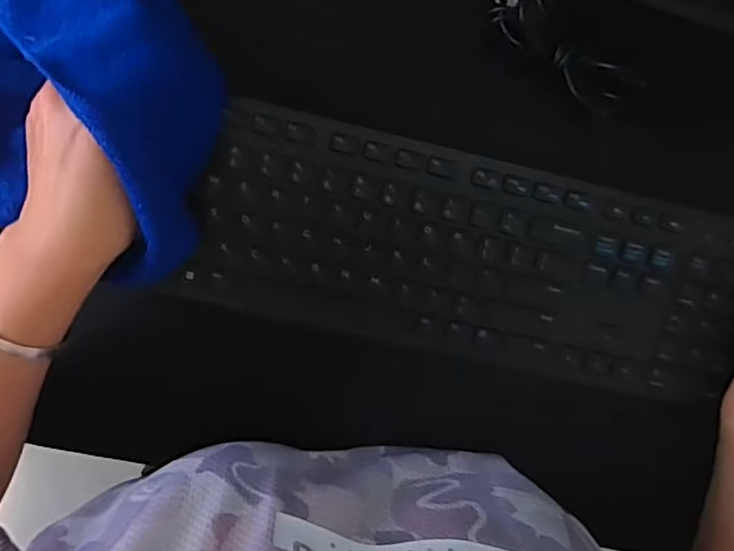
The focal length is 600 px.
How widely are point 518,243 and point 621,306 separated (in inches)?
3.11

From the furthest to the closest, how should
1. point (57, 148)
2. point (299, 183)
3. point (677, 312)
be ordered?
point (677, 312), point (299, 183), point (57, 148)

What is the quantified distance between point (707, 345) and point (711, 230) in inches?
2.90

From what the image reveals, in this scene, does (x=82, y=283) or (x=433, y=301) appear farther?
(x=433, y=301)

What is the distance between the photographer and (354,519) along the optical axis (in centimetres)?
29.4

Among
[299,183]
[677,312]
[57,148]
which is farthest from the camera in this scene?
[677,312]

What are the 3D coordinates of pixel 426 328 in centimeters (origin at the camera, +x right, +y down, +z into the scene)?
(3.7, 3.4, 38.4)

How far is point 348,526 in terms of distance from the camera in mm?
288

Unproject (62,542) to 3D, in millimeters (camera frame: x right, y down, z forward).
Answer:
(-147, 128, 282)

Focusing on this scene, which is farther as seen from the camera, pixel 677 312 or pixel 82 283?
pixel 677 312

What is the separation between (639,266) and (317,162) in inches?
8.39

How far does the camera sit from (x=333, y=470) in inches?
12.67

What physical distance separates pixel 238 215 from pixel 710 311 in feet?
1.000

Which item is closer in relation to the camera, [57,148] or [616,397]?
[57,148]

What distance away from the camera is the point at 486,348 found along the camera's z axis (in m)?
0.390

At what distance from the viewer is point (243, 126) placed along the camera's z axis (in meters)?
0.349

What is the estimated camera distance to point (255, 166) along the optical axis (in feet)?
1.163

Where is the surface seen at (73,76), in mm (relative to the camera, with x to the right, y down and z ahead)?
(-138, -93, 275)

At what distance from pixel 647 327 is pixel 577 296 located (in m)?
0.052

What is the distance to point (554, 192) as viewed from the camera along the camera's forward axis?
37.7 cm

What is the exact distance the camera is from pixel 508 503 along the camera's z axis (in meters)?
0.310

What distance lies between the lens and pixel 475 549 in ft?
0.921

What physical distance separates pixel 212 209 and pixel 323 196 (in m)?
0.067
